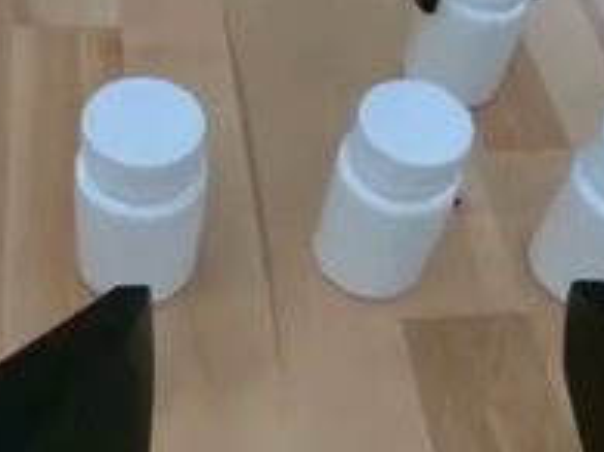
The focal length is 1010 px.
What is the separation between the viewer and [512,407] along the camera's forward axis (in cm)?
33.2

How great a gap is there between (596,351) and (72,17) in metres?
0.348

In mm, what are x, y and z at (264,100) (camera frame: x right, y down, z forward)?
(-15, -50, 398)

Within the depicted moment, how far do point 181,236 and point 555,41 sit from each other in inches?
8.71

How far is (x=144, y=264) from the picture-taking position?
0.315 metres

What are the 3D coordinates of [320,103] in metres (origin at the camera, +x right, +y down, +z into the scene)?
(0.007, -0.050, 0.402)

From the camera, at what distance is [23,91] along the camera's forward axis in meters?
0.381

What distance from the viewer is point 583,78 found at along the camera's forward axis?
43.5cm

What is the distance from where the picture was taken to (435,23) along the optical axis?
0.384 m

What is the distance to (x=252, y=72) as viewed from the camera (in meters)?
0.406

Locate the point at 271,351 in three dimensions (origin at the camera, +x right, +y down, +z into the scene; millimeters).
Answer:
(-10, 40, 330)

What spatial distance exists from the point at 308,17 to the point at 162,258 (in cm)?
16.2

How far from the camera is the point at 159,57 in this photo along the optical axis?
1.325 ft

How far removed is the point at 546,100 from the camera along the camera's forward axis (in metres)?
0.423

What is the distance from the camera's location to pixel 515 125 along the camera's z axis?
411 millimetres
